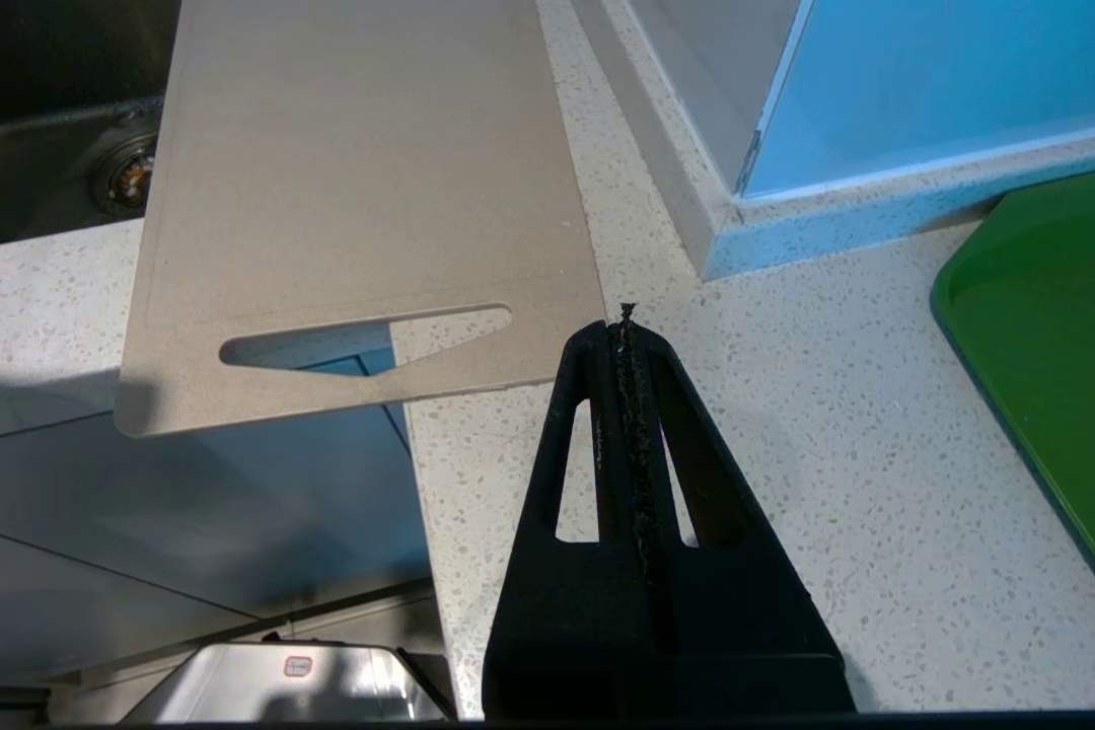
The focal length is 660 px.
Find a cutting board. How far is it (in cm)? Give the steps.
Pixel: (364, 189)
Opposite edges: (146, 217), (583, 217)
Apparent span = 583 - 146 = 437 px
Physical span ≈ 24.8 cm
Depth = focal length × physical span / apparent span = 660 × 24.8 / 437 = 37.5 cm
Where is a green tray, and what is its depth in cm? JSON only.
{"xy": [1067, 287], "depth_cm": 34.9}
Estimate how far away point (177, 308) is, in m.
0.345
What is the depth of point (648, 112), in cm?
35.1
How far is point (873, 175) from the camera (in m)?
0.333
